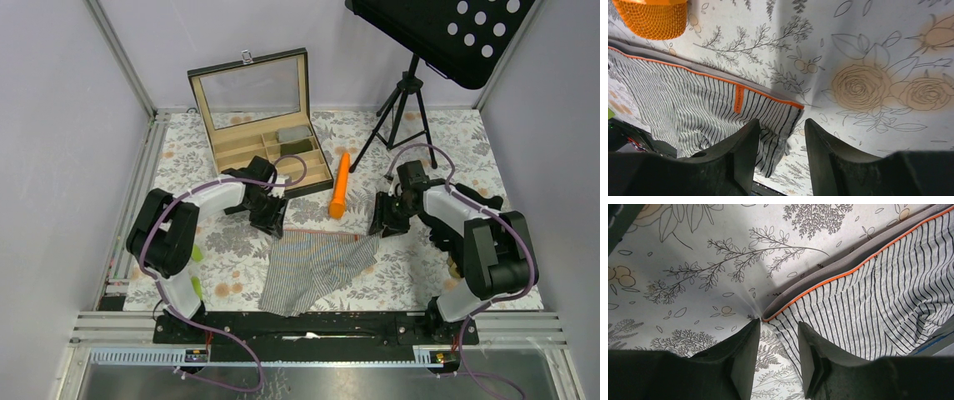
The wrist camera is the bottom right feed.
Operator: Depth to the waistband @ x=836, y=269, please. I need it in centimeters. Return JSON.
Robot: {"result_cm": 14.6}
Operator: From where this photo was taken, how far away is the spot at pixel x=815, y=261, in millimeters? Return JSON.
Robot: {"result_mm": 140}
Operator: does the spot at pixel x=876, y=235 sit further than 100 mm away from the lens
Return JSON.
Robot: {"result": true}
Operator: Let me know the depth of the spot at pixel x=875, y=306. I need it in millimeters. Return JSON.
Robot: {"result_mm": 189}
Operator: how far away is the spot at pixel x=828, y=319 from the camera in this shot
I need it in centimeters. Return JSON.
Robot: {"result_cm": 17.9}
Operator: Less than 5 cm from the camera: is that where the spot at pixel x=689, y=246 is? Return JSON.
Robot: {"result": false}
